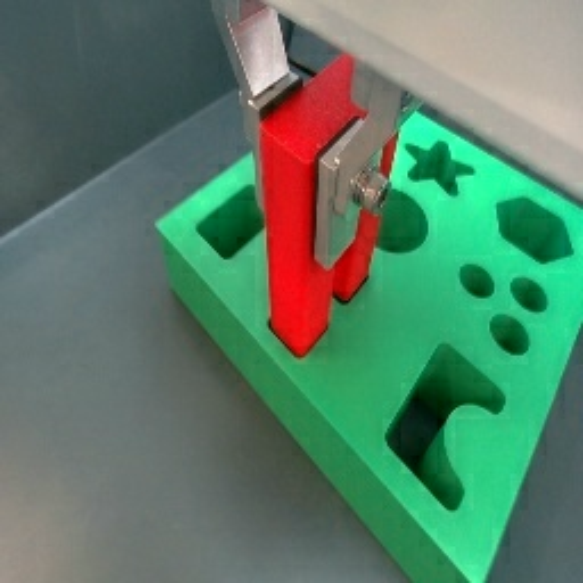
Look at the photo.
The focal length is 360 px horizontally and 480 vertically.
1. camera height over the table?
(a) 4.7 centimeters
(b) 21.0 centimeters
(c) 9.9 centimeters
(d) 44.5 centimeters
b
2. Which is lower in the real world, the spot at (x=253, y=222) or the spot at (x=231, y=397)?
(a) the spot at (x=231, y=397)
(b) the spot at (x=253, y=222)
a
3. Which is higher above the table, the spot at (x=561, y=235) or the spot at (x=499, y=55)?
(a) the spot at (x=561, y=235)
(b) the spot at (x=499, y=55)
b
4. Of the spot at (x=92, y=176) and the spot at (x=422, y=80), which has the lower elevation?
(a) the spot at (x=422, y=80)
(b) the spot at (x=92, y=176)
b
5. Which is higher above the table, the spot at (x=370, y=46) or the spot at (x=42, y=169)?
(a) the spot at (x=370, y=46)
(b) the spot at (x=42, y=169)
a
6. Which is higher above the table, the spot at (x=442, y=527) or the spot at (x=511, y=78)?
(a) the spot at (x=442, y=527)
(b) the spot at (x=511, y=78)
b
